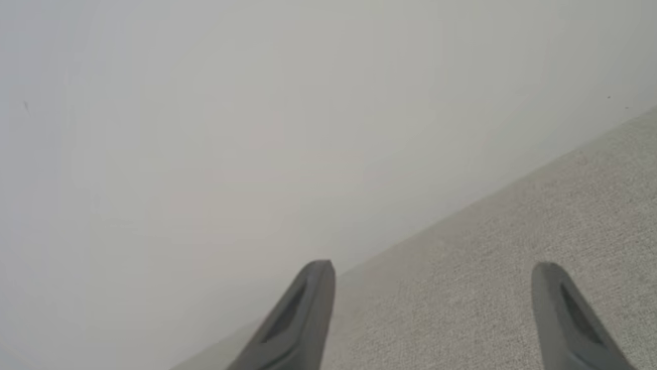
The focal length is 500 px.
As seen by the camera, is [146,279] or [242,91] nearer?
[242,91]

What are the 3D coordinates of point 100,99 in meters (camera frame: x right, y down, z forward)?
(-0.267, -0.102, 0.658)

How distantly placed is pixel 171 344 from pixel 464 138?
1.897ft

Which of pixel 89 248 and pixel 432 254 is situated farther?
pixel 89 248

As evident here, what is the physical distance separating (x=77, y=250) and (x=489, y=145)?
0.594 meters

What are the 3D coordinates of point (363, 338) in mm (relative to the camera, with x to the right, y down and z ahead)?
(26, 113, 371)

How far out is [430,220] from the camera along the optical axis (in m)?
0.658

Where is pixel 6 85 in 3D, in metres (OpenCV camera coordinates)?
(-0.380, -0.119, 0.674)

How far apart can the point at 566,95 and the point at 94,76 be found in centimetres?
55.2

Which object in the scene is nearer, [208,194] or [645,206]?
[645,206]

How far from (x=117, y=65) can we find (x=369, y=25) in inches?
11.70

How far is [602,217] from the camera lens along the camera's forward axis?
11.52 inches

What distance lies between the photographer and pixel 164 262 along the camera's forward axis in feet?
2.525

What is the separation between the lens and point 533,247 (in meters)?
0.315

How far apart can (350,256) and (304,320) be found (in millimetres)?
619

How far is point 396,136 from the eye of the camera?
61.1 centimetres

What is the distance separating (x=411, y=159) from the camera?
622mm

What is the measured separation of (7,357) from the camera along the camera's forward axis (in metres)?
0.950

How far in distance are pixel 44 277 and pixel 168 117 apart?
355 mm

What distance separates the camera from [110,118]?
0.668 m

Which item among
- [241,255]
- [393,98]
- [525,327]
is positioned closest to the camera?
[525,327]

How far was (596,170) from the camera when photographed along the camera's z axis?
34.3 centimetres

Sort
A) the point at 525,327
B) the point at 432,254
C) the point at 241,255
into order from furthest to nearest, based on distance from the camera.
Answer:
the point at 241,255 → the point at 432,254 → the point at 525,327
